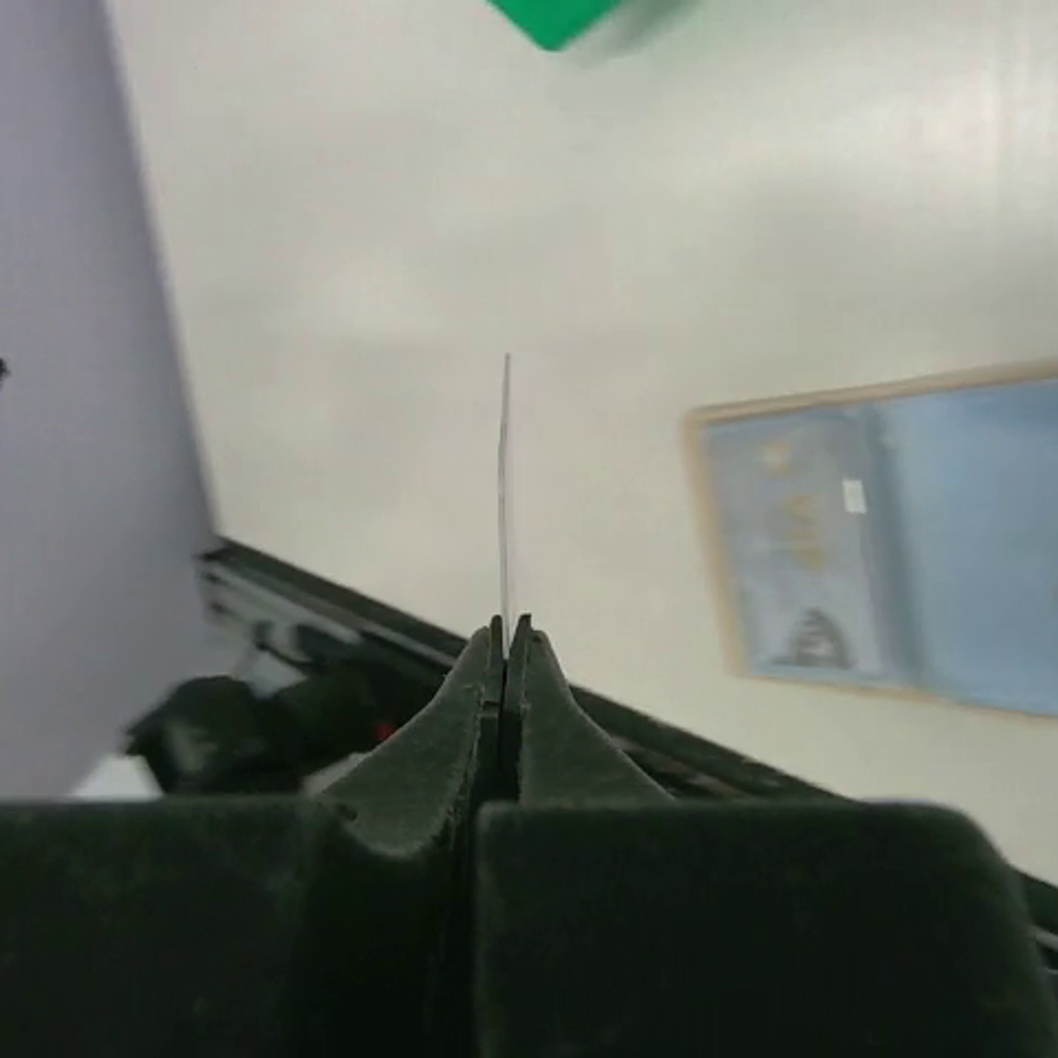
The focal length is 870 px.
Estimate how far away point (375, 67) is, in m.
0.409
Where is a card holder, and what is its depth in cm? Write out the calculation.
Position in the image: (931, 538)
Edge pixels: (952, 375), (999, 709)
Size in the image = sqrt((999 - 952)^2 + (709 - 375)^2) = 337 px
True size ≈ 10.1 cm
Distance from the camera = focal length * true size / size in the image = 870 * 10.1 / 337 = 26.1 cm
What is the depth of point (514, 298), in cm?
38.1
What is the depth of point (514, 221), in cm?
36.7
